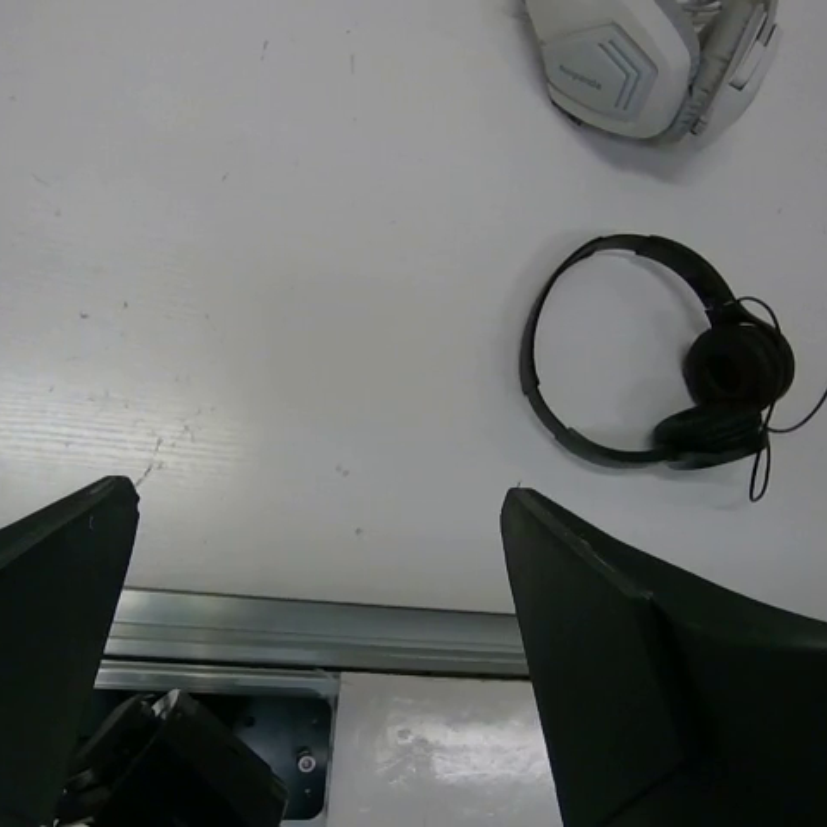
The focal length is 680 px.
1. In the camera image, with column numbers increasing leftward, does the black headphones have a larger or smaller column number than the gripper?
Smaller
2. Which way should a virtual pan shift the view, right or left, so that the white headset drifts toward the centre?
Right
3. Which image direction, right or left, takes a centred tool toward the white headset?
Right
